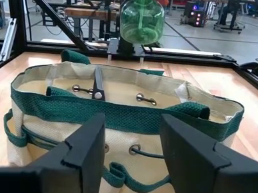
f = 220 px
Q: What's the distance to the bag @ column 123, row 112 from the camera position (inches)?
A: About 6.7 in.
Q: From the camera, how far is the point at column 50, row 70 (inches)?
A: About 8.5 in from the camera.
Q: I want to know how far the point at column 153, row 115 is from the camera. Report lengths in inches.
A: Its depth is about 6.7 in.
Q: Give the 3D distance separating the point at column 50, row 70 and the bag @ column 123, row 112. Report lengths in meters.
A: That's roughly 0.096 m.
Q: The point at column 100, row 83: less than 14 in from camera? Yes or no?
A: yes
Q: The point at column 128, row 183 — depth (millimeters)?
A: The depth is 176 mm.
